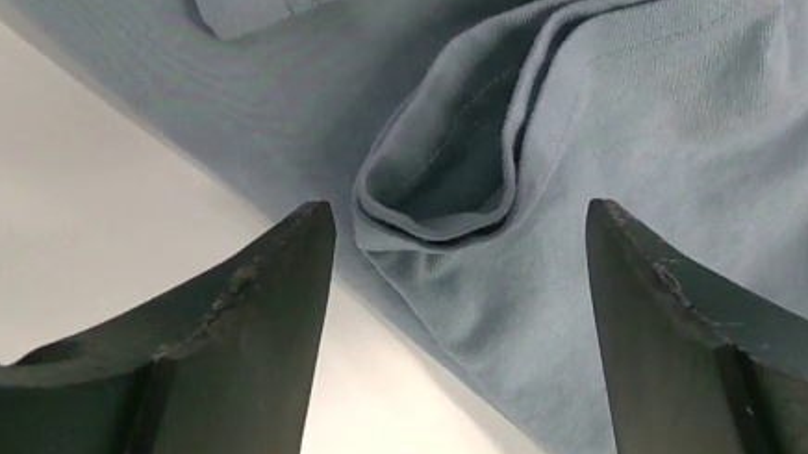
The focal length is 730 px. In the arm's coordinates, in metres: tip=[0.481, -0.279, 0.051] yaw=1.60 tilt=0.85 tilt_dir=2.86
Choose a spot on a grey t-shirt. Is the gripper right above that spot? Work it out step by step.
Grey t-shirt: at (786, 56)
Spot straight below the gripper: (440, 200)
Error right in the image ≈ 0.094 m
Error up in the image ≈ 0.031 m
Image right, in the arm's axes = (cos(yaw), sin(yaw)) = (cos(1.60), sin(1.60)) = (-0.029, 1.000)
Image up, in the arm's axes = (-sin(yaw), cos(yaw)) = (-1.000, -0.029)
Move = error right × image right + error up × image up = 0.094 × (-0.029, 1.000) + 0.031 × (-1.000, -0.029) = (-0.034, 0.093) m
New position = tip + move = (0.481, -0.279) + (-0.034, 0.093) = (0.447, -0.186) m
Distance to move = √((-0.034)² + 0.093²) = 0.099 m
Lined up (within 0.02 m)? 0.099 ≥ 0.02, so no
